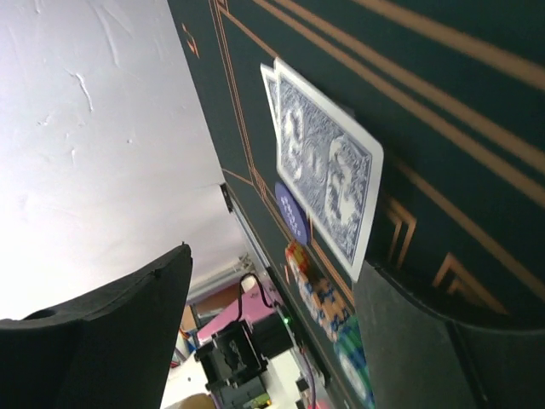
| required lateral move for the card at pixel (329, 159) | right |
